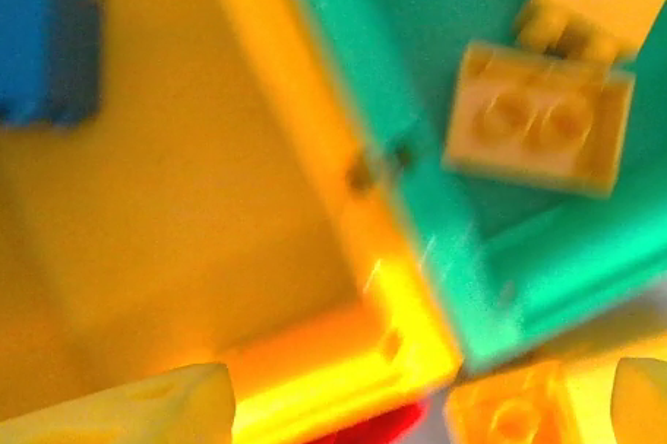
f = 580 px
Input: From the viewpoint of someone looking back toward the camera, is the blue brick at (18, 31) right of the yellow brick at (536, 119)?
[1] no [2] yes
Output: 2
Input: Taking horizontal pixel position as a number rising toward the right, does the blue brick at (18, 31) score lower than the yellow brick at (536, 119)?
[1] no [2] yes
Output: 2
Input: Suppose the gripper picks items starting from the bottom of the frame and working up. Which of the yellow brick at (536, 119) or the blue brick at (18, 31) does it pick first?
[1] the yellow brick [2] the blue brick
Output: 1
